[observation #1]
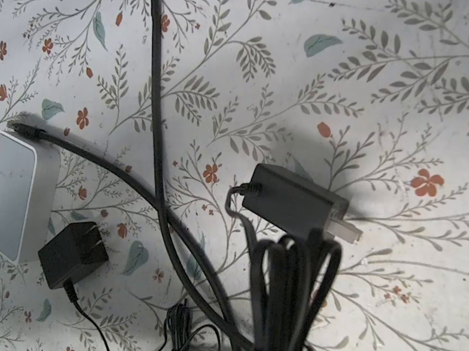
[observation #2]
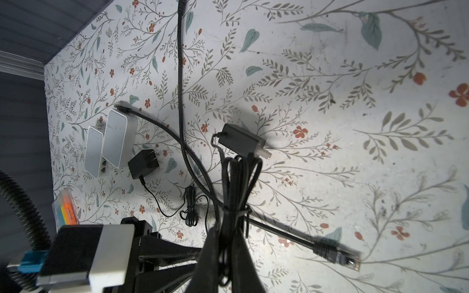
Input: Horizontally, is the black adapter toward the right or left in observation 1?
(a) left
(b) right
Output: a
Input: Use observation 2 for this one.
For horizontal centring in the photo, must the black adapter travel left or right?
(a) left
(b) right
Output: b
